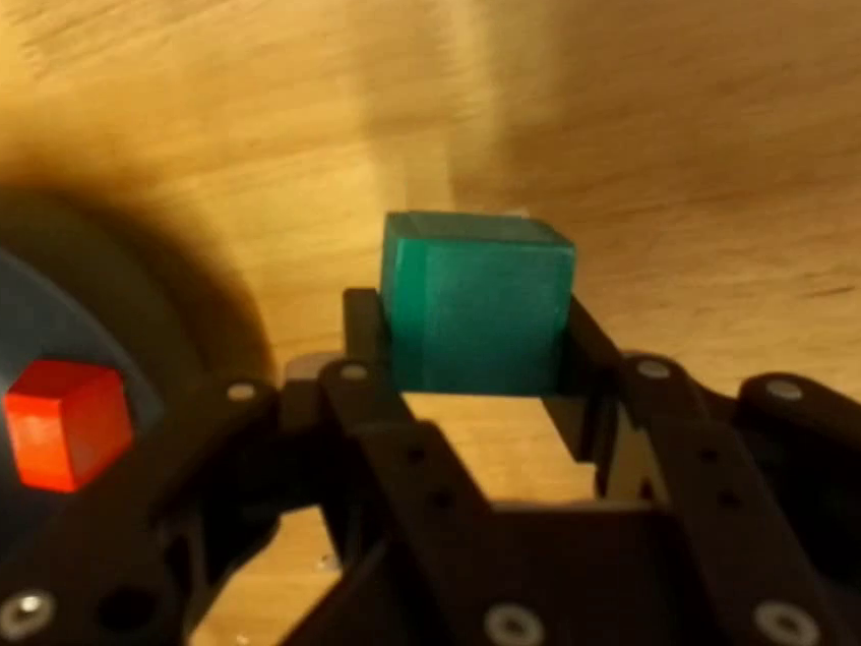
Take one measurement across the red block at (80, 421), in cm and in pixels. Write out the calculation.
True size: about 4.5 cm
Opposite edges: (9, 434), (129, 413)
Apparent size = sqrt((129 - 9)^2 + (434 - 413)^2) = 122 px
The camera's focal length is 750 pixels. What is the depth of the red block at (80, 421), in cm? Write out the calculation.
Distance from the camera = focal length * true size / apparent size = 750 * 4.5 / 122 = 27.7 cm
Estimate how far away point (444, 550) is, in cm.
7.8
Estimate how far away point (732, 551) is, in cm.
7.9
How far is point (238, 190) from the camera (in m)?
0.24
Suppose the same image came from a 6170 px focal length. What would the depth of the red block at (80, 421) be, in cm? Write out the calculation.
Distance from the camera = focal length * true size / apparent size = 6170 * 4.5 / 122 = 227.6 cm
